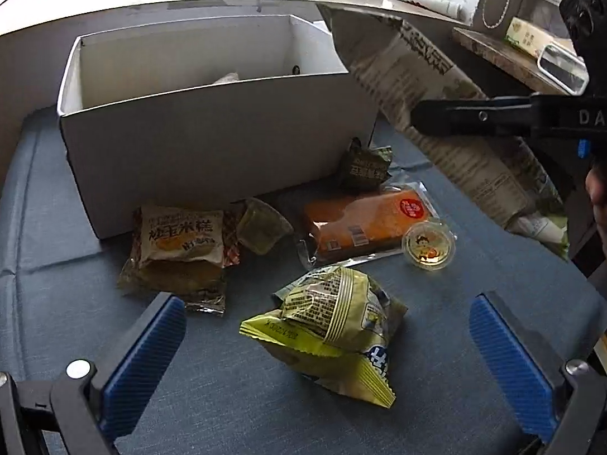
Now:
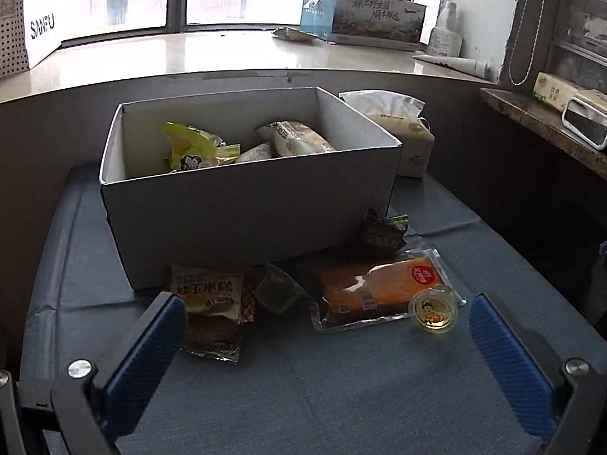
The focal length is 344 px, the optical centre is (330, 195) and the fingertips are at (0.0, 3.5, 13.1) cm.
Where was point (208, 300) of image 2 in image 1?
[186, 243]
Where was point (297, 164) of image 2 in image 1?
[275, 86]
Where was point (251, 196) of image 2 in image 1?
[228, 122]
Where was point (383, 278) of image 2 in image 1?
[371, 212]
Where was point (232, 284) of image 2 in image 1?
[211, 223]
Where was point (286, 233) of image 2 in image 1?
[265, 164]
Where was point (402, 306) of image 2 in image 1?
[394, 241]
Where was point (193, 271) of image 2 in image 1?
[166, 211]
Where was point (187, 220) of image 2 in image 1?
[156, 152]
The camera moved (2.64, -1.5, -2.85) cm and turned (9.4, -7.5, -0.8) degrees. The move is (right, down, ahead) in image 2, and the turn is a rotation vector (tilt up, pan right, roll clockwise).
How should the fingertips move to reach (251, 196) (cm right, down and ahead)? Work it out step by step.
In image 1: (228, 122)
Lens distortion: too large to triangulate
Depth ≈ 29.4 cm
Right of the camera = (x - centre x) · depth / focal length = (251 - 330) · 29.4 / 344 = -6.8 cm
Down from the camera = (y - centre y) · depth / focal length = (196 - 195) · 29.4 / 344 = 0.1 cm
From the fingertips = (right, down, depth) - fingertips = (-6.8, 0.1, 29.4) - (0.0, 3.5, 13.1) = (-6.8, -3.4, 16.3) cm
Between the fingers? no
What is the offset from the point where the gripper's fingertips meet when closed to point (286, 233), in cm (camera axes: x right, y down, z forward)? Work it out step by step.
In image 1: (265, 164)
Lens distortion: small
With the camera's turn undone = (265, 164) rotated by (-9.4, 7.5, 0.8) degrees = (311, 220)
Parallax in x = 311 - 286 = 25 px
Pixels from centre = 311 - 330 = -19 px
Depth = (focal length · move right - pixels from centre · move ahead) / parallax = (344 · 2.64 - (-19) · (-2.85)) / 25 = (908.16 - 54.15) / 25 = 854.01 / 25 = 34.2 cm
Right of the camera = (x - centre x) · depth / focal length = (286 - 330) · 34.2 / 344 = -4.4 cm
Down from the camera = (y - centre y) · depth / focal length = (233 - 195) · 34.2 / 344 = 3.8 cm
From the fingertips = (right, down, depth) - fingertips = (-4.4, 3.8, 34.2) - (0.0, 3.5, 13.1) = (-4.4, 0.3, 21.1) cm
Between the fingers? no
